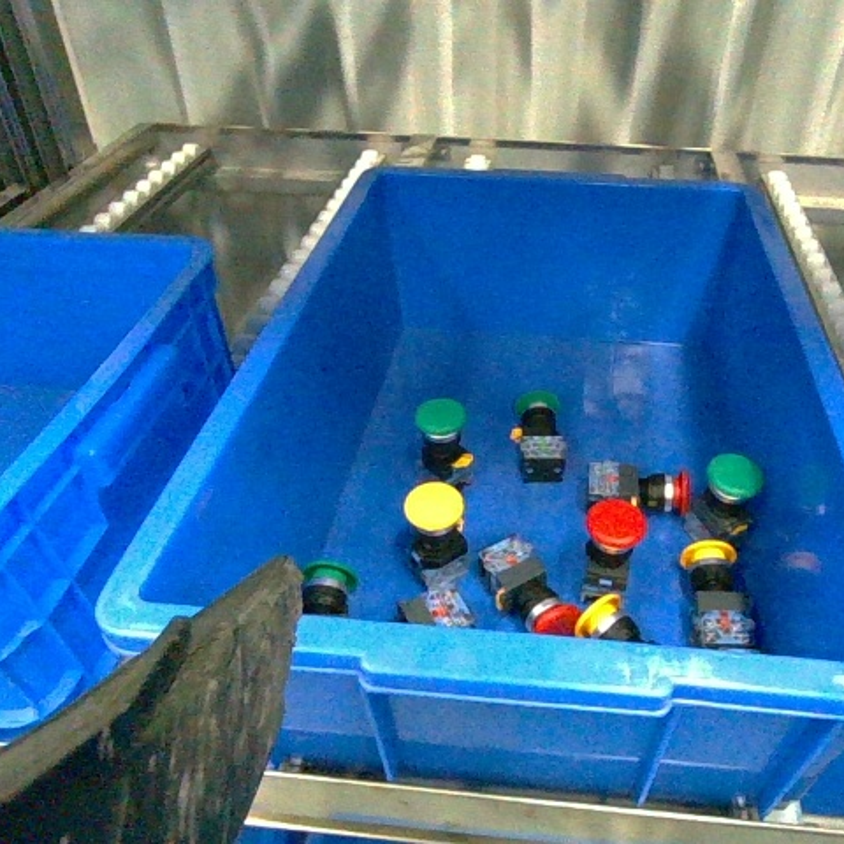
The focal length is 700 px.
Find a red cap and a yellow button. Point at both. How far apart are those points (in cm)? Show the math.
Red cap: at (616, 523), depth ≈ 46.3 cm
Yellow button: at (433, 505), depth ≈ 46.8 cm
Offset across the image ≈ 12.1 cm
Depth offset = 46.8 − 46.3 = 0.5 cm
Distance = √(offset across the image² + depth offset²) = √(12.1² + 0.5²) = 12.1 cm
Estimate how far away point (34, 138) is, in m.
0.924
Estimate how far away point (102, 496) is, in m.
0.402
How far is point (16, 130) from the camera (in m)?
0.911
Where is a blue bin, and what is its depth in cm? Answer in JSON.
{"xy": [644, 299], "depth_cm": 69.6}
